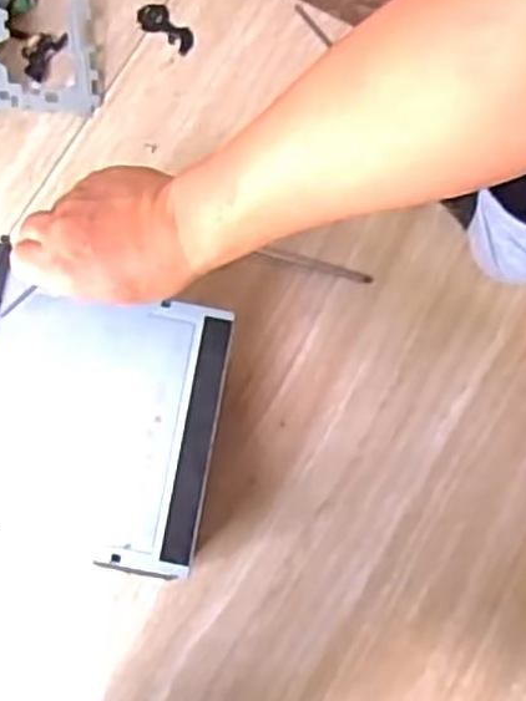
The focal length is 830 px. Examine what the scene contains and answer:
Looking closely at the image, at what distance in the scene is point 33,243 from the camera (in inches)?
19.82

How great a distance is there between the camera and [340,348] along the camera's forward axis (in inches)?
27.23

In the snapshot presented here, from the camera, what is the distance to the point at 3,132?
719 millimetres

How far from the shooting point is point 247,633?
0.62m

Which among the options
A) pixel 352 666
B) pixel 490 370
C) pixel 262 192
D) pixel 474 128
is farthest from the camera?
pixel 490 370

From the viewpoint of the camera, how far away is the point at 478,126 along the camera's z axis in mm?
361

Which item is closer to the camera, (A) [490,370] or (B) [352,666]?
(B) [352,666]

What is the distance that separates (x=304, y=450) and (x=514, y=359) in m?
0.19

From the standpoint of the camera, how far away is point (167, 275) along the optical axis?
49.2 centimetres

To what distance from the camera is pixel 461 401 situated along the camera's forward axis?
27.23 inches

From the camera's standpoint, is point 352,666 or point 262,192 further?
point 352,666

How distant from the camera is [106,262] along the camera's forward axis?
0.48 m

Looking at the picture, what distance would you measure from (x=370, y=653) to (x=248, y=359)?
0.796 ft

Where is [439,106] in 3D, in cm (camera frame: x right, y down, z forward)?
(6.9, -9.8, 36.1)

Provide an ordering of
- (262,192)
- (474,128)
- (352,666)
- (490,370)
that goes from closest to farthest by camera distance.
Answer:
(474,128) < (262,192) < (352,666) < (490,370)

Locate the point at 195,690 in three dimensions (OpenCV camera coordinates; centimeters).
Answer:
(-5.0, 25.3, 60.2)

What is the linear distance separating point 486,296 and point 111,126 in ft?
1.14

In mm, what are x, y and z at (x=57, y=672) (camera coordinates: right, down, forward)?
(-152, 241, 591)

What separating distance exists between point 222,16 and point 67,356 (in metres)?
0.39

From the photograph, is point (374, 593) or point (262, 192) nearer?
point (262, 192)

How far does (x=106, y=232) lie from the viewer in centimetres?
48.1

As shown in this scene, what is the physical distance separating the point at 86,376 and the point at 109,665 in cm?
22.7

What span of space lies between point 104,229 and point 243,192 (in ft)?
0.30
